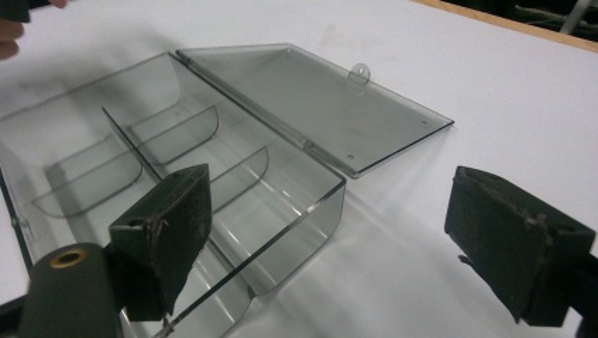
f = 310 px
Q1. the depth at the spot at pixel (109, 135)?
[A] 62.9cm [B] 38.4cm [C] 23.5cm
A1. [C] 23.5cm

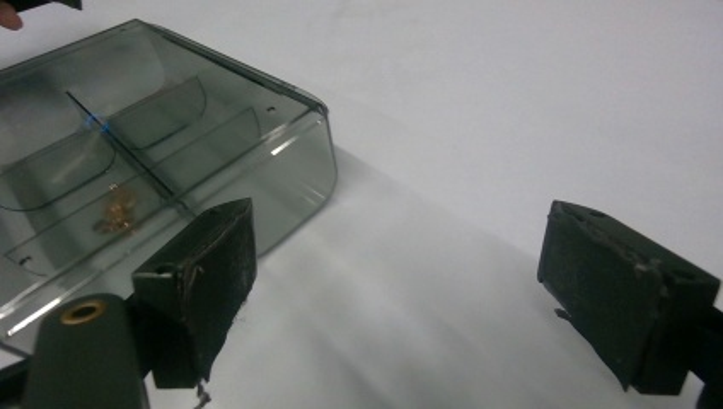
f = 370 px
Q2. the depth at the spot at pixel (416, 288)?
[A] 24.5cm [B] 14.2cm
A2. [B] 14.2cm

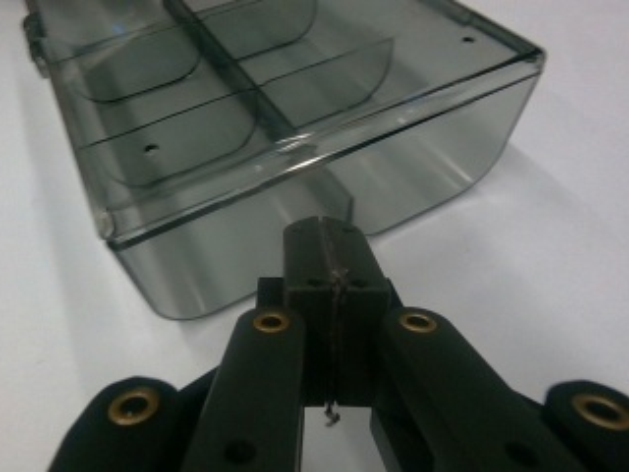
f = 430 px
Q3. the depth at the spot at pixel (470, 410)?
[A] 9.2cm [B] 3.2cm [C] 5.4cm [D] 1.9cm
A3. [C] 5.4cm

